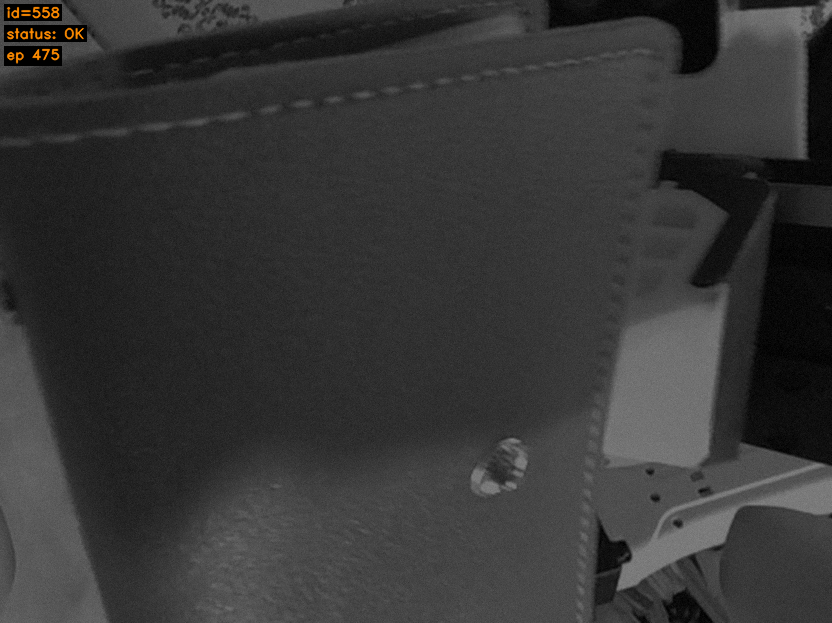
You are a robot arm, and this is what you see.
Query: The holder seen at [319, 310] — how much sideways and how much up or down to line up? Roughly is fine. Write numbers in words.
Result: Left zero centimetres / up four centimetres
